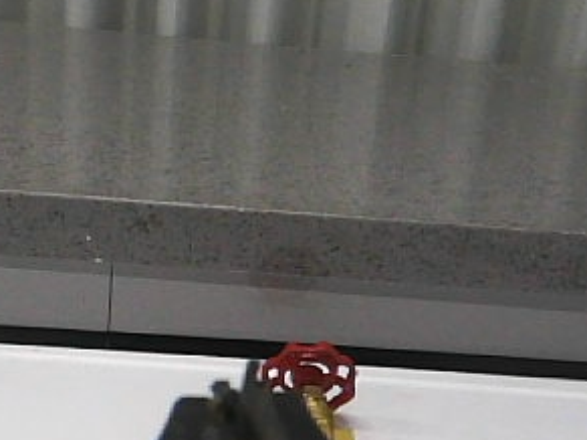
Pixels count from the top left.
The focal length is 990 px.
The surface at (13, 332) or the surface at (237, 412): which one is farther away from the camera? The surface at (13, 332)
The surface at (347, 178) or the surface at (198, 390): which one is farther away from the camera? The surface at (347, 178)
In this picture, how far from the camera is the surface at (380, 247) in mm? A rough figure will do. 583 millimeters
